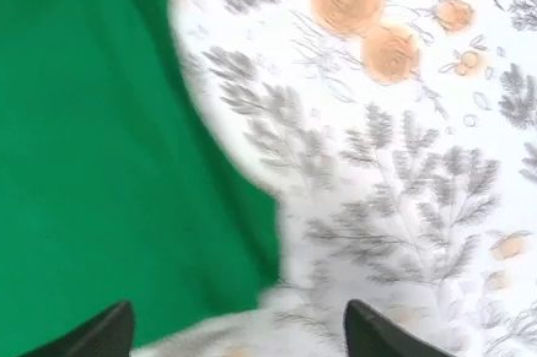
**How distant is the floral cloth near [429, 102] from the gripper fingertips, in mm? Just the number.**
177

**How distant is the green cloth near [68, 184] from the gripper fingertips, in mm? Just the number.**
190

